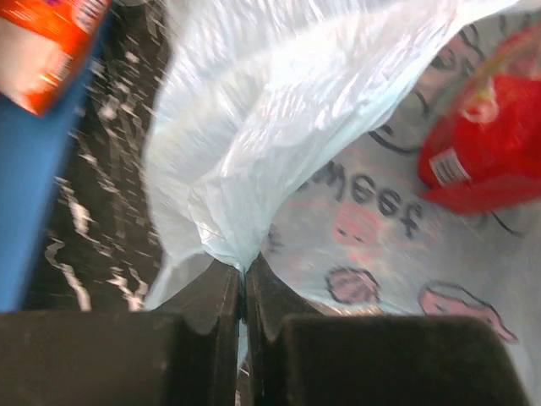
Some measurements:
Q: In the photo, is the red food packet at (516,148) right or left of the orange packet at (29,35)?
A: right
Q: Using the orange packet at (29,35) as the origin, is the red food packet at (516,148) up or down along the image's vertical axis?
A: down
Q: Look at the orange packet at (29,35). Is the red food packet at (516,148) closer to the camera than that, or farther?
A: closer
